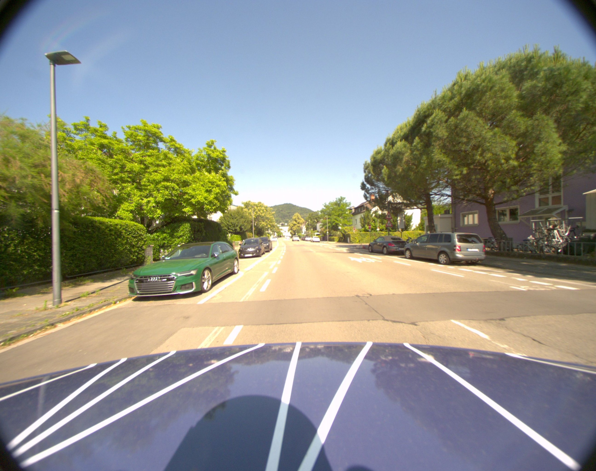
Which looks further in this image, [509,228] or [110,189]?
[509,228]

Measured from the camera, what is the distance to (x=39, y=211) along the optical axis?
5206 mm

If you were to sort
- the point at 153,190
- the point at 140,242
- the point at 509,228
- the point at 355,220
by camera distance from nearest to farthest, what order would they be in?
the point at 140,242 → the point at 153,190 → the point at 509,228 → the point at 355,220

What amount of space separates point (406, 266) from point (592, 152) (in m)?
8.02

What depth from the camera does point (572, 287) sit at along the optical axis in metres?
6.42

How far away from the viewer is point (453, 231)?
898 inches

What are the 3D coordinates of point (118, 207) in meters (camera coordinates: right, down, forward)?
(-10.52, -1.77, 12.16)

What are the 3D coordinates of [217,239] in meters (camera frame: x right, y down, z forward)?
(-7.72, 0.19, 19.85)

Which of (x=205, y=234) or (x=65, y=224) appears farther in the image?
(x=205, y=234)

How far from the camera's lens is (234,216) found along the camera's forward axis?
103ft

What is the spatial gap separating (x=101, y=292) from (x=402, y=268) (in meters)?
11.9

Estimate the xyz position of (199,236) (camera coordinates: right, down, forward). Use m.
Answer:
(-7.50, -0.09, 15.74)

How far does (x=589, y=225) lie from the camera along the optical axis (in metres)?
11.8

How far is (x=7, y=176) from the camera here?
182 inches

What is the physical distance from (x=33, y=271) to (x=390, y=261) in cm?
1481

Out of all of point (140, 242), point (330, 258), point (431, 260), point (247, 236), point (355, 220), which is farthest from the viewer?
point (355, 220)

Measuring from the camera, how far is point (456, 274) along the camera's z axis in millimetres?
8459

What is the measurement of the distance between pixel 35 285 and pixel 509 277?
15916mm

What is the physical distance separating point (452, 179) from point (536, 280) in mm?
5652

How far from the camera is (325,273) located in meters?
9.20

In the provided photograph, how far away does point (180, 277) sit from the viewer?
209 inches

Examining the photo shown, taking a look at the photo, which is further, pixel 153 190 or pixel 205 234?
pixel 205 234

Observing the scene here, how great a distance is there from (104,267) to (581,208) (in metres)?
26.0
